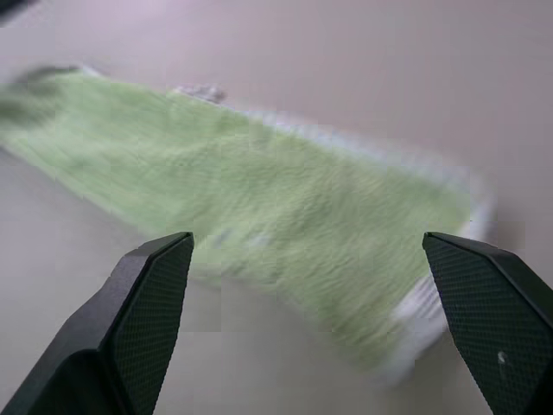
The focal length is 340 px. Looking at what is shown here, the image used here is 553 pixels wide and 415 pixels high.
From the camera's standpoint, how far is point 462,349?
0.273ft

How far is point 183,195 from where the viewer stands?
0.647 ft

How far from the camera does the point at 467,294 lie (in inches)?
3.20

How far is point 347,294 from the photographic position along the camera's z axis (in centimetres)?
13.7

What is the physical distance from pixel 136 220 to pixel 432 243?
16.2 centimetres

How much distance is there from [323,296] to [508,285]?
79 mm

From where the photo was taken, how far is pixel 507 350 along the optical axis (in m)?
0.067

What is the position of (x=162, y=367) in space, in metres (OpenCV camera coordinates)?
(-0.024, 0.036, 0.075)

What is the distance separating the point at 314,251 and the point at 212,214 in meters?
0.061

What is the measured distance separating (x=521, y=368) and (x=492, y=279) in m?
0.017

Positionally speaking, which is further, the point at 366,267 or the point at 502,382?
the point at 366,267

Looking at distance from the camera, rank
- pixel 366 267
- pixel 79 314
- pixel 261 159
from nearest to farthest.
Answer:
1. pixel 79 314
2. pixel 366 267
3. pixel 261 159

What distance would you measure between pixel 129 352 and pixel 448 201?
0.471ft

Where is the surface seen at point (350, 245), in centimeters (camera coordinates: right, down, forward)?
(3.4, 1.7, 14.9)

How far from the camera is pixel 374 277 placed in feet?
0.456

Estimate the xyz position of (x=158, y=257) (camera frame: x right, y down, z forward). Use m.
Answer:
(-0.026, 0.011, 0.077)

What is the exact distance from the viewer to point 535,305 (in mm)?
61

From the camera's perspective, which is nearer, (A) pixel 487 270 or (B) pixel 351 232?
(A) pixel 487 270

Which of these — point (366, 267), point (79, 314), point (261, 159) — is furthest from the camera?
point (261, 159)

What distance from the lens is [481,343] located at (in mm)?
75

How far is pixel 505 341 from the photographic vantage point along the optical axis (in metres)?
0.067

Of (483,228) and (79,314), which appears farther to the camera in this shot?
(483,228)

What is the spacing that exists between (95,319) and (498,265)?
80mm
